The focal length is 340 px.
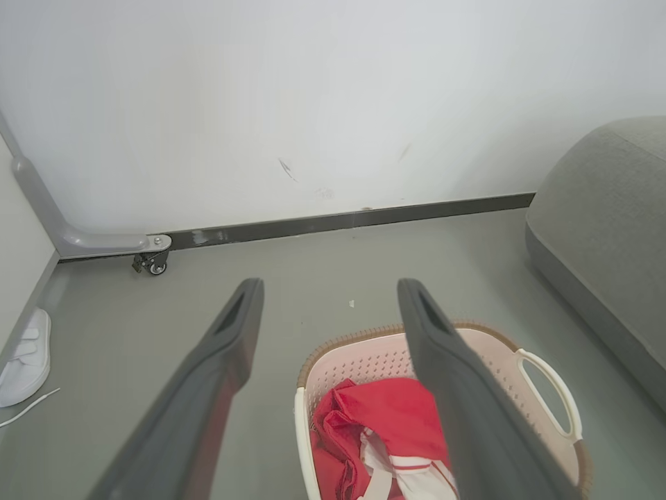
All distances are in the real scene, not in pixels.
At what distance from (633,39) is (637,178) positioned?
1.418 feet

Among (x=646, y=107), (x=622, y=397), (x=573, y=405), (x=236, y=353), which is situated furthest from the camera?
(x=646, y=107)

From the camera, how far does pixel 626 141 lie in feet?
1.62

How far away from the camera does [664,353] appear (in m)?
0.46

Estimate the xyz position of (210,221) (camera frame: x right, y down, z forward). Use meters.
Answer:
(-0.260, -0.061, 0.732)

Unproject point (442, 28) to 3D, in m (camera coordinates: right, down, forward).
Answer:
(0.191, -0.385, 0.576)

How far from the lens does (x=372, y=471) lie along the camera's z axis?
0.38 metres

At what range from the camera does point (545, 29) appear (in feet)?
2.02

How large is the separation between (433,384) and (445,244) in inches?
30.14

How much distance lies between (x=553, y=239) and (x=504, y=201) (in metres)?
0.31

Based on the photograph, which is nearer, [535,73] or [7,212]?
[7,212]

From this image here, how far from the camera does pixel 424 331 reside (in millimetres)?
84

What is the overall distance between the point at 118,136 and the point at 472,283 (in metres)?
0.72

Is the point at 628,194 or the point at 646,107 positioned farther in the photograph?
the point at 646,107

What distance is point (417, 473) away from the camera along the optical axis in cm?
38.0

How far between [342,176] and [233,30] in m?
0.34

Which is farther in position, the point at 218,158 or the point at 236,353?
the point at 218,158

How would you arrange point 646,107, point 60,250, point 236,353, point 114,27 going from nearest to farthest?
1. point 236,353
2. point 114,27
3. point 60,250
4. point 646,107

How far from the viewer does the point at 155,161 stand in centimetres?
61.9

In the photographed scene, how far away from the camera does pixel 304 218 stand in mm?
789

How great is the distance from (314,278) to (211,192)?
27.0 cm

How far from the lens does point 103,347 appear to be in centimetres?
57.0

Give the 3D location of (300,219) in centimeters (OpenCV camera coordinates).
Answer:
(-7.4, -6.9, 78.8)
